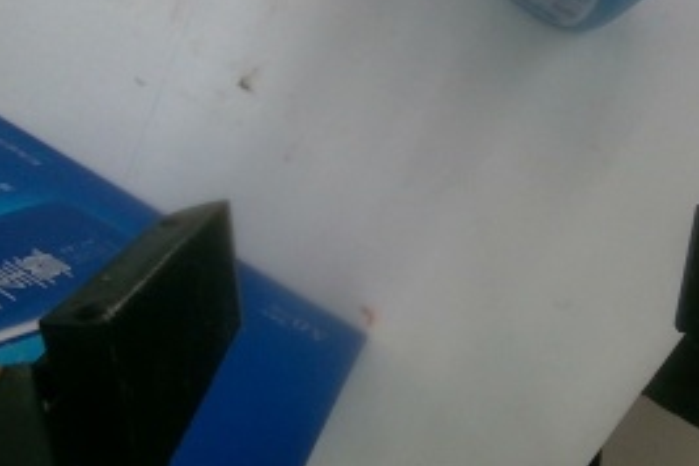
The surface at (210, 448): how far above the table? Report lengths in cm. ~12.6 cm
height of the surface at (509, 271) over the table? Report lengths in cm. ~0.0 cm
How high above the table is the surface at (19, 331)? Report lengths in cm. ~13.2 cm
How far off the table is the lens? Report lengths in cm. ~28.4 cm
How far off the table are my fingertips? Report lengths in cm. ~17.4 cm
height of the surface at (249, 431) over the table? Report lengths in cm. ~10.9 cm
